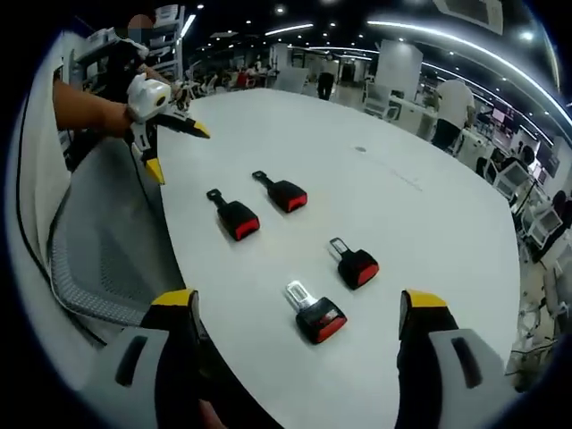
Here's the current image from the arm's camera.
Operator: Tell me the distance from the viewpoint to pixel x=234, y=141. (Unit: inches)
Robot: approximately 24.3 in
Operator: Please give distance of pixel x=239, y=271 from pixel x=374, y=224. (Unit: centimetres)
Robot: approximately 27.1 cm
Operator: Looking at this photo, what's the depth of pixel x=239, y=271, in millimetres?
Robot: approximately 265 mm
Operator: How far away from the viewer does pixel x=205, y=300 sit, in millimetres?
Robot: approximately 223 mm
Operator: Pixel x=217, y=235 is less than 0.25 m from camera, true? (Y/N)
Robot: N
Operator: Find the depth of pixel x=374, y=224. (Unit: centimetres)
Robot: approximately 35.9 cm
